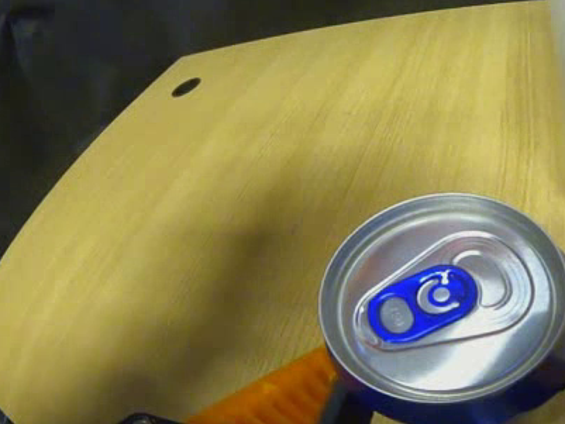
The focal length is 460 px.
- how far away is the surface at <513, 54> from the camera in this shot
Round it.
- 0.35m
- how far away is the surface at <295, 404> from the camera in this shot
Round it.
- 0.11m
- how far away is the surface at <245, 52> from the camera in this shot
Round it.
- 0.61m
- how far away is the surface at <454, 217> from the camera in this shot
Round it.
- 0.10m
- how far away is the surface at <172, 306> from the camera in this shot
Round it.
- 0.32m
